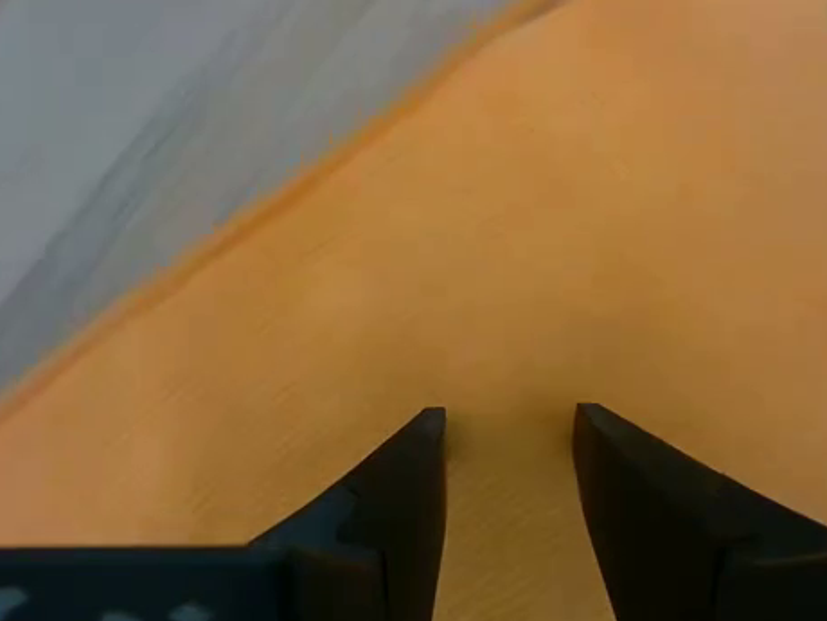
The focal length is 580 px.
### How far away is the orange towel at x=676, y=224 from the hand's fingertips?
About 5.4 centimeters straight-line.

